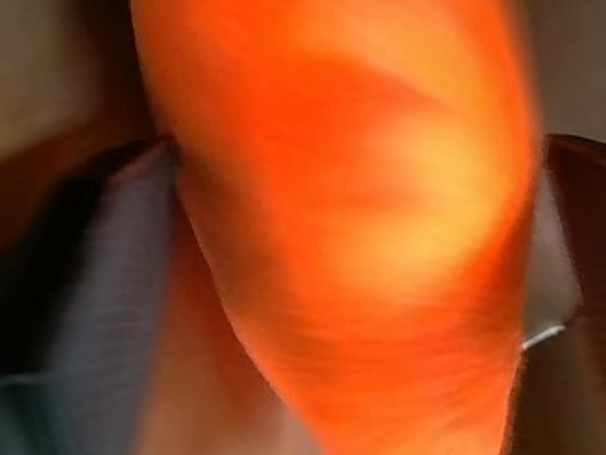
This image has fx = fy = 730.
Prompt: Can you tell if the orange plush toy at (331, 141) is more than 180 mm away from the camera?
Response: nope

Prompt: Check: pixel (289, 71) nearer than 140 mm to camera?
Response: yep

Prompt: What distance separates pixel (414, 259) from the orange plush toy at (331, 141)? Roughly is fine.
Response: ~17 mm

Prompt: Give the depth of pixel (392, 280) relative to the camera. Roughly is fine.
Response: ~85 mm

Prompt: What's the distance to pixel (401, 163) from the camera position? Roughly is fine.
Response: ~82 mm

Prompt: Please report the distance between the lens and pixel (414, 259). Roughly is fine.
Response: ~84 mm

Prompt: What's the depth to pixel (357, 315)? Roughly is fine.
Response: ~88 mm

